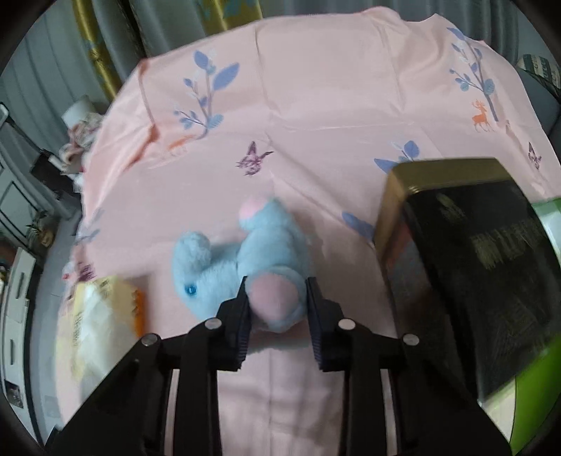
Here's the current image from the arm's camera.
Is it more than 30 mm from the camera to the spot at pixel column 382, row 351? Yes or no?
Yes
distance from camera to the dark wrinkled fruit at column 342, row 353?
No dark wrinkled fruit visible
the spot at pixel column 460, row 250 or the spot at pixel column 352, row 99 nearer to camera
The spot at pixel column 460, row 250
